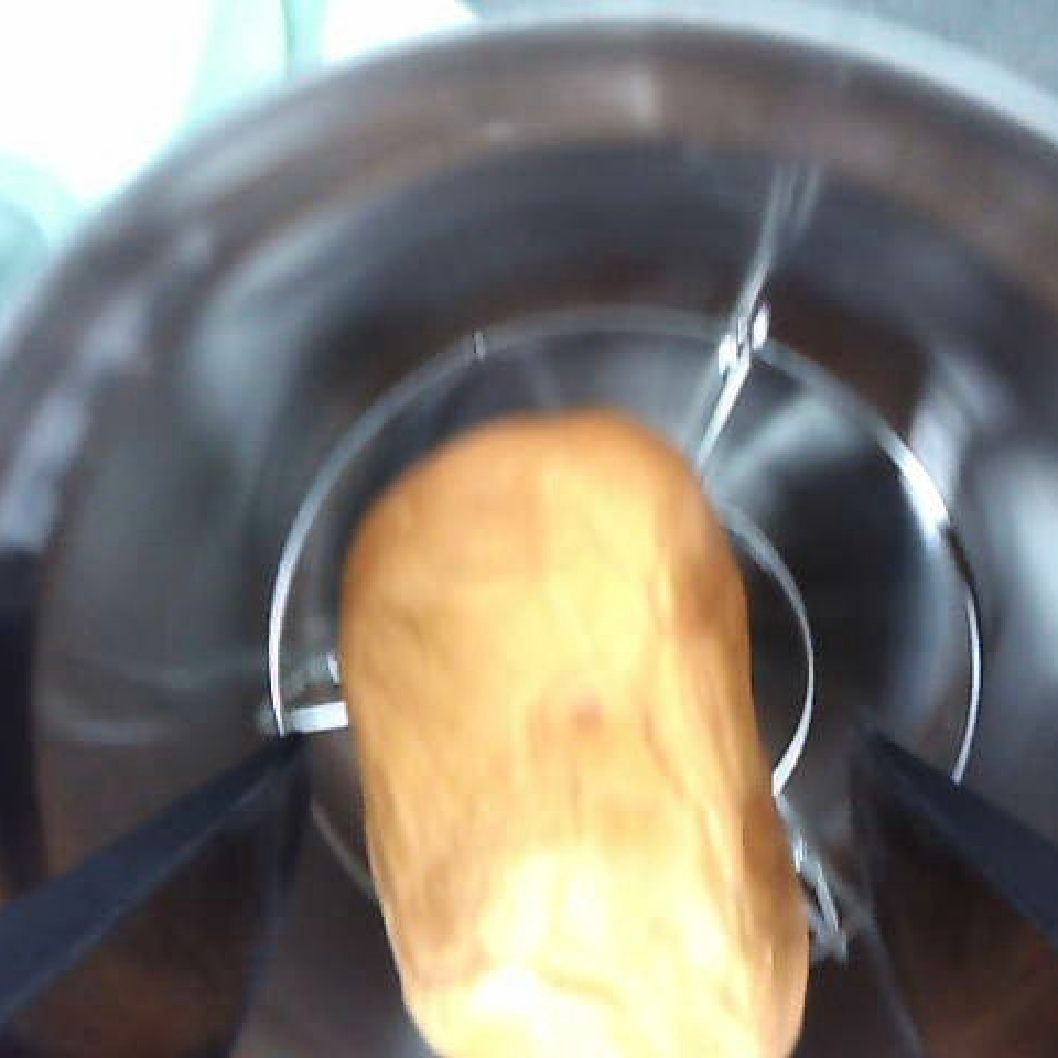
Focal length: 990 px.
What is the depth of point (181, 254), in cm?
12.6
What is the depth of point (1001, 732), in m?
0.165
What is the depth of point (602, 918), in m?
0.102
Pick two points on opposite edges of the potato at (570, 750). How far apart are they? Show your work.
Actual size ≈ 4.5 cm
Opposite edges: (365, 790), (753, 716)
Size in the image = √((753 − 365)² + (790 − 716)²) = 395 px
